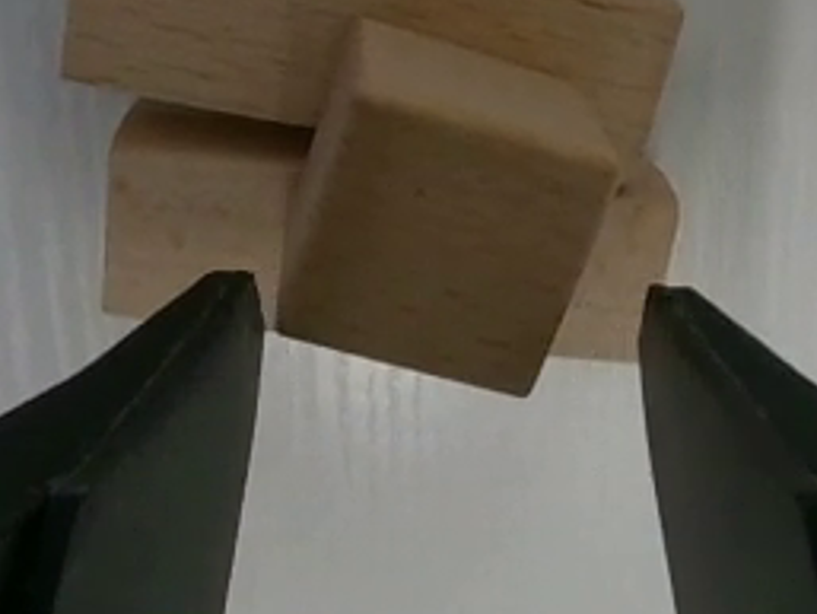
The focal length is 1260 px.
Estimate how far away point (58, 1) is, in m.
0.163
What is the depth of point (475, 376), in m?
0.140
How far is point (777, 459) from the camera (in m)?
0.091
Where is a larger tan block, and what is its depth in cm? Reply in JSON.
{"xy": [456, 186], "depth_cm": 13.1}
